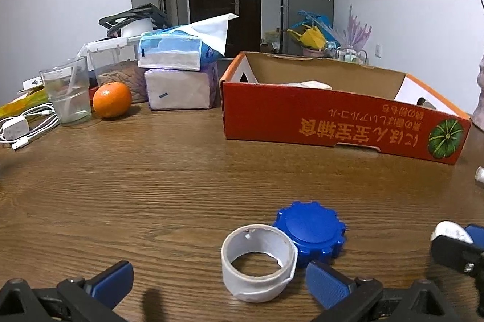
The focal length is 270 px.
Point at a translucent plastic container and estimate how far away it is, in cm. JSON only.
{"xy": [113, 58], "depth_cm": 38.9}
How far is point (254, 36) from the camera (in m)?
3.90
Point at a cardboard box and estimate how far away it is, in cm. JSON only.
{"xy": [370, 108], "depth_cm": 25.1}
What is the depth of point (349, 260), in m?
0.17
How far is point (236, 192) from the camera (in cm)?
23.6
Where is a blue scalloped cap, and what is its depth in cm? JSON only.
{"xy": [313, 226], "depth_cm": 17.6}
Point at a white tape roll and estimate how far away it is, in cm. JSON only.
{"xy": [255, 238], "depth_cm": 17.2}
